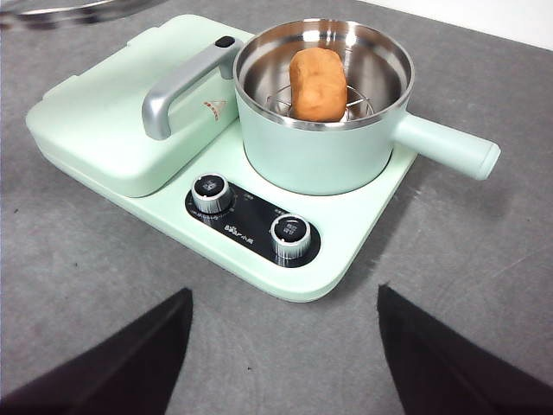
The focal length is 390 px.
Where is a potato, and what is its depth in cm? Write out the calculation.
Pixel: (319, 84)
Edges: (290, 84), (346, 84)
Size in the image = 346 - 290 = 56 px
Physical size: about 5.1 cm
Depth = focal length * physical size / size in the image = 390 * 5.1 / 56 = 35.5 cm
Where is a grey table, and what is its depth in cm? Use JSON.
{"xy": [484, 286], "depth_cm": 36.4}
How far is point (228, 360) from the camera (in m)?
0.33
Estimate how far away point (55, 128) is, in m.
0.37
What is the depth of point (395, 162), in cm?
38.5
